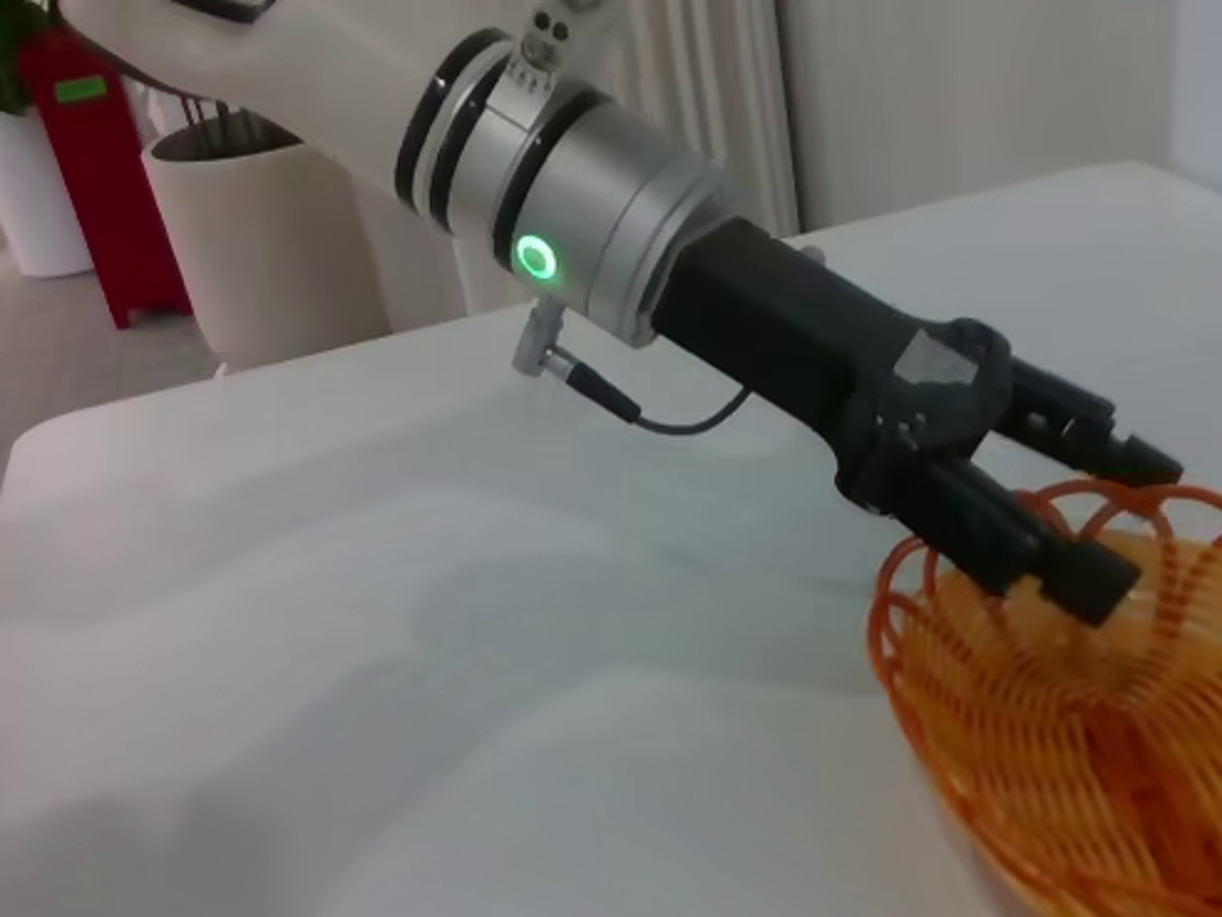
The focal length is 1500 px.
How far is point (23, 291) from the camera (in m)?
2.849
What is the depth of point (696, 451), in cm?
60.1
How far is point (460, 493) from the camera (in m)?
0.603
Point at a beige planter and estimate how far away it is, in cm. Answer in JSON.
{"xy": [267, 234], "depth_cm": 194.0}
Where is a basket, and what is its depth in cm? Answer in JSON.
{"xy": [1200, 781], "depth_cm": 38.6}
